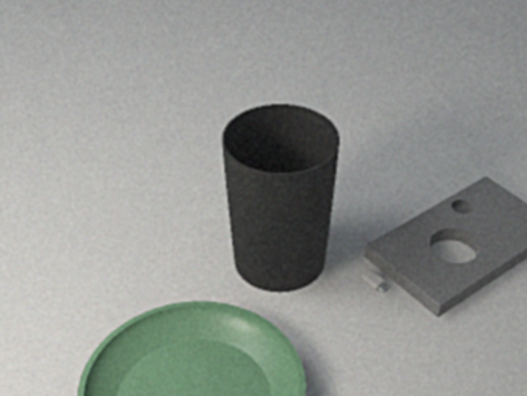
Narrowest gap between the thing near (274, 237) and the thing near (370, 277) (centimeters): 3.3
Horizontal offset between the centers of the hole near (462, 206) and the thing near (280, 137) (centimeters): 17.4
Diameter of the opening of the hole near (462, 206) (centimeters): 2.0
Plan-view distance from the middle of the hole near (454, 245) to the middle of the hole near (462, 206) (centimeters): 5.2
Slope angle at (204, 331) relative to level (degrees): 29
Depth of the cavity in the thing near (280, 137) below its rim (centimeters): 12.7
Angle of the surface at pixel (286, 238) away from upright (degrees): 3
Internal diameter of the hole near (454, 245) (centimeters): 4.3
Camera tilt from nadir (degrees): 49
